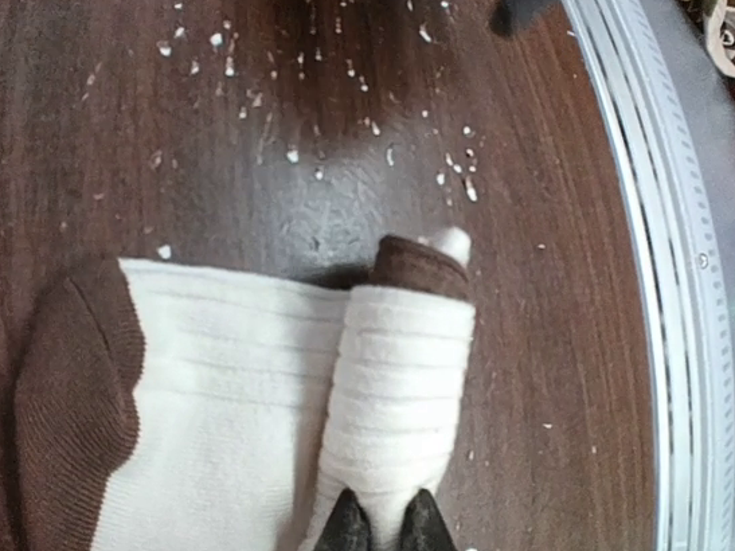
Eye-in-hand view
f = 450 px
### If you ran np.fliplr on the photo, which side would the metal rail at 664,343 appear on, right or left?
left

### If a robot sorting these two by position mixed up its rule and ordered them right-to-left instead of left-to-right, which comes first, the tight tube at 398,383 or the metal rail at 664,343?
the metal rail

